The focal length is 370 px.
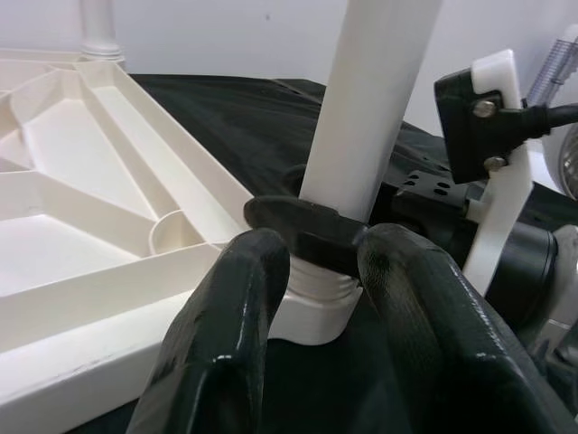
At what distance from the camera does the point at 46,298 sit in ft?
0.41

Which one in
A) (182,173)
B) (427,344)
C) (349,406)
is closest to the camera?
(427,344)

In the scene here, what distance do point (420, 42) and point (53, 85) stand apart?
14.46 inches

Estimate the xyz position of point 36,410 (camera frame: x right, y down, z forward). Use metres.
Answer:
(-0.078, 0.059, 0.113)

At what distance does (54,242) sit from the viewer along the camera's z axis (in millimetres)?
196

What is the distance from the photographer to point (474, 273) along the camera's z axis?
0.14 metres

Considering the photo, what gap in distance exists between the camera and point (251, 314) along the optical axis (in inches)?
2.50

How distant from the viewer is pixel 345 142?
0.15m

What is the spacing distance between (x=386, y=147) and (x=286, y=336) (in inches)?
4.12

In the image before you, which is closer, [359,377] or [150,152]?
[359,377]

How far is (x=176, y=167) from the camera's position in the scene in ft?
0.86

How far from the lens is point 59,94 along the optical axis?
36.4 cm

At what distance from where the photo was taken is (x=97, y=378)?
0.12 meters

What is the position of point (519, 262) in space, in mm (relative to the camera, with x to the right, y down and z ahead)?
(88, 18, 143)

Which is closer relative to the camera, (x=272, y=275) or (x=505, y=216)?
(x=272, y=275)

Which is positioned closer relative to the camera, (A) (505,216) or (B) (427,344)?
(B) (427,344)

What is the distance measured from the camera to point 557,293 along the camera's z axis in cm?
13.7

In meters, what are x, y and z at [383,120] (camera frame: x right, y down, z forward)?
(0.036, -0.038, 0.145)

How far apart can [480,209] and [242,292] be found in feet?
0.37

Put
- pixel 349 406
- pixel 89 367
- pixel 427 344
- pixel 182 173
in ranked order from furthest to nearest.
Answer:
pixel 182 173, pixel 349 406, pixel 89 367, pixel 427 344

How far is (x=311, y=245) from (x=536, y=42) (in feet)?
3.46

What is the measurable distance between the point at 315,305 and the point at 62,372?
0.10 metres

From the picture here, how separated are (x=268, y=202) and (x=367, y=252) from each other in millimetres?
79
